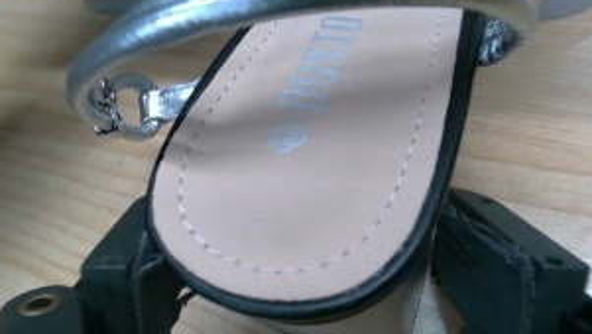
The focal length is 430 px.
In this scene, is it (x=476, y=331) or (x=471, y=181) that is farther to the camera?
(x=471, y=181)

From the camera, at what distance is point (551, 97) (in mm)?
129

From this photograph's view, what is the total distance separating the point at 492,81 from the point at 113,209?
0.437ft

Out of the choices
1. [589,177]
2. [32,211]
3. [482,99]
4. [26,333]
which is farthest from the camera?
[32,211]

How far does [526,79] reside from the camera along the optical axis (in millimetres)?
134

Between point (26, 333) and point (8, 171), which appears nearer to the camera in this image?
point (26, 333)

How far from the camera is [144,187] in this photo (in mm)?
150

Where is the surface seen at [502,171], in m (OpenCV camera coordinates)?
(0.057, 0.002, 0.120)

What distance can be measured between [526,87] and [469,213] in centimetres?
6.8

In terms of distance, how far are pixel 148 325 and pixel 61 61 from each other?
18.2 cm

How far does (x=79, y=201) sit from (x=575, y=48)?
173 millimetres

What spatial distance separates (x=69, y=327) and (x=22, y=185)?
13.8 cm

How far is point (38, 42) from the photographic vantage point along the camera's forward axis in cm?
22.0

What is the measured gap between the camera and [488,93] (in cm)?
13.5

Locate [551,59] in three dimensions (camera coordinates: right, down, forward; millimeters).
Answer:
(78, -32, 136)

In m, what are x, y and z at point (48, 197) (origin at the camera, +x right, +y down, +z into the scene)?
(-0.096, 0.012, 0.160)

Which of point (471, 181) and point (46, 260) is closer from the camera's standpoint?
point (471, 181)

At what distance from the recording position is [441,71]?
0.247 feet

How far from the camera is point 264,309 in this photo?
0.196 feet

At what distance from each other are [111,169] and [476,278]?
0.13 meters

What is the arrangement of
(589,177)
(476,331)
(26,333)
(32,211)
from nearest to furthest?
(26,333)
(476,331)
(589,177)
(32,211)

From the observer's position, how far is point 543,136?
0.12 meters

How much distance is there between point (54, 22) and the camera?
227 mm
